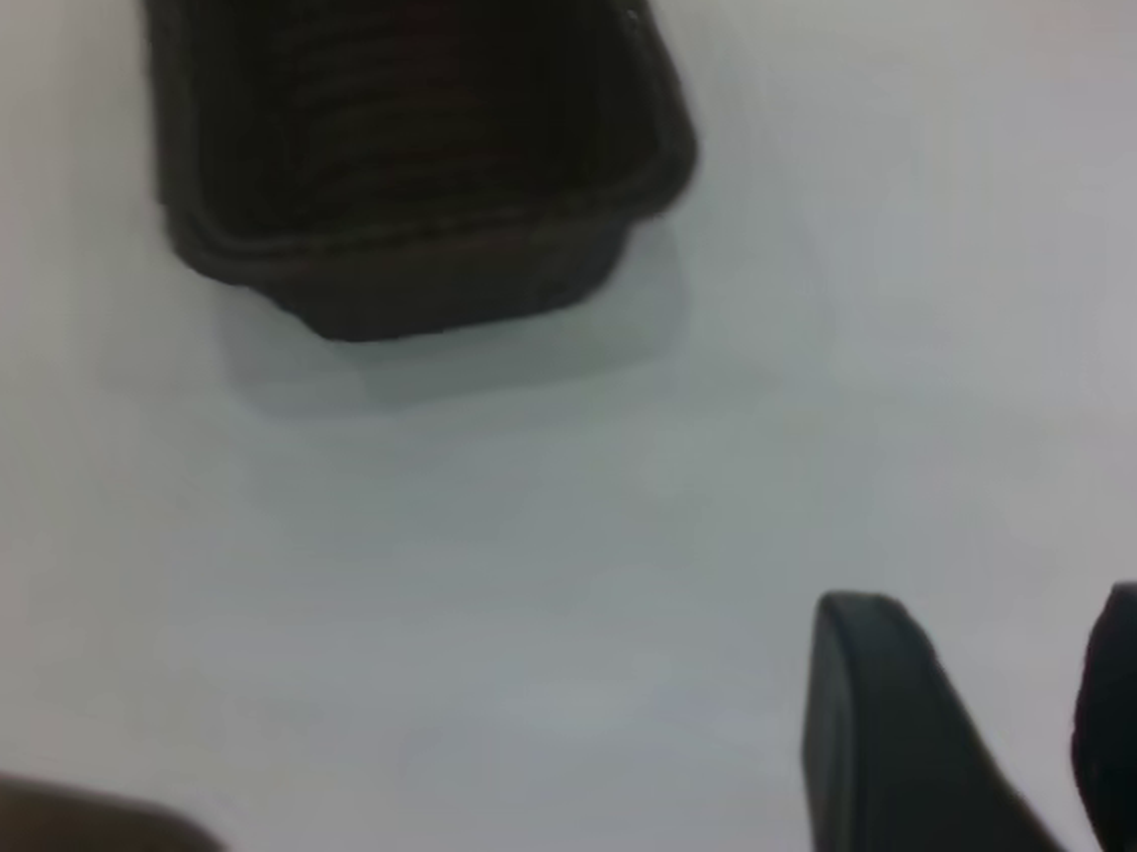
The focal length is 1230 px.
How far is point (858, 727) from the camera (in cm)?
9.9
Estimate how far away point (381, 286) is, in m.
0.45
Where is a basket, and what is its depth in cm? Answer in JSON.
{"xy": [397, 94], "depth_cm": 57.9}
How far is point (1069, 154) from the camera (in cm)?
57.9
